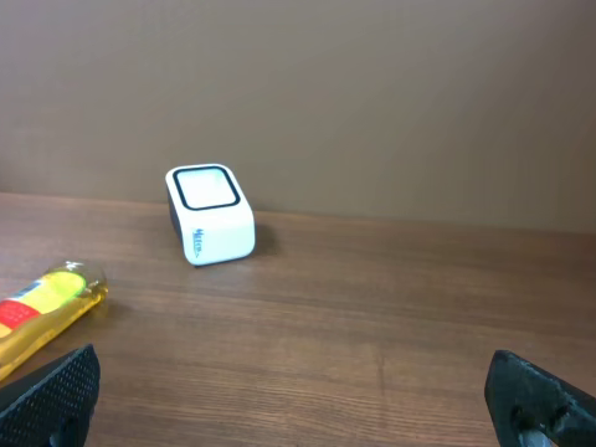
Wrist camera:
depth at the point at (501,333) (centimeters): 39.9
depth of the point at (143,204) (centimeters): 63.3
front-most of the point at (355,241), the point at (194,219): point at (194,219)
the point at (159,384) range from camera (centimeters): 31.8
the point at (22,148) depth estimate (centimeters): 61.9
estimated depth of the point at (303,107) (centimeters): 56.0
